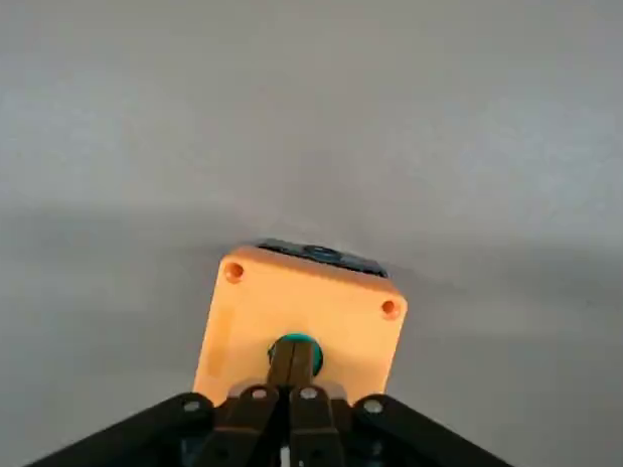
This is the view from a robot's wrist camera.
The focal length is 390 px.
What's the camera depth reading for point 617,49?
21.6 cm
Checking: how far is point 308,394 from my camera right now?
10.8 cm
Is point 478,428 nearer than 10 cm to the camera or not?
no
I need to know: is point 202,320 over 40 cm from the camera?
no
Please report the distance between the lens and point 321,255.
21.4 cm
